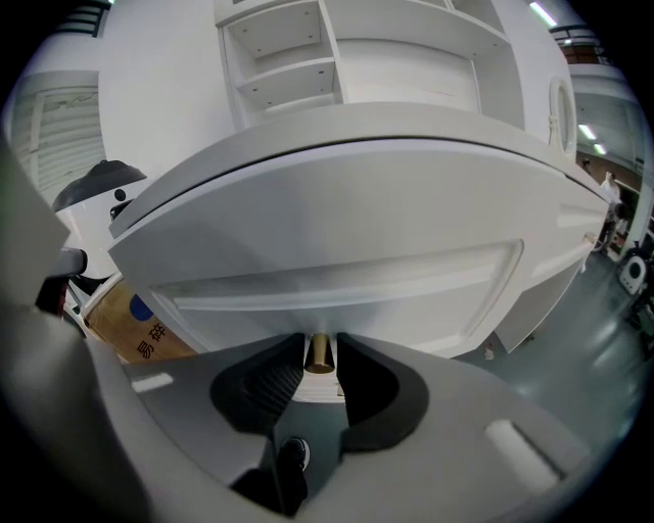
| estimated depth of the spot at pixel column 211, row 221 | 69 mm |
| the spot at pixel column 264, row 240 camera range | 74 mm |
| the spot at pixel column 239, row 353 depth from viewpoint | 64 mm |
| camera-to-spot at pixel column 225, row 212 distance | 67 mm |
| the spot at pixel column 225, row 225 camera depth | 70 mm |
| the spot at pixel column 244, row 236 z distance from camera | 73 mm |
